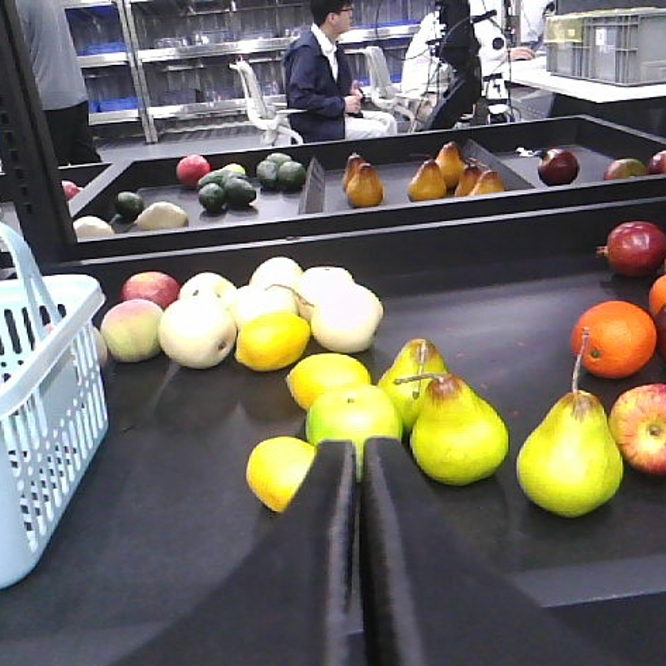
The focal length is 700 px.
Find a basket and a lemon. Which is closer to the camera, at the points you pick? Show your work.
Basket: at (4, 397), depth ≈ 45.1 cm
Lemon: at (273, 338), depth ≈ 76.1 cm
Compare the depths: 45.1 < 76.1
Closer to the camera: basket
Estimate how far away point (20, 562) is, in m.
0.495
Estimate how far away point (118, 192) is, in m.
1.574
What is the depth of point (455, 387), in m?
0.543
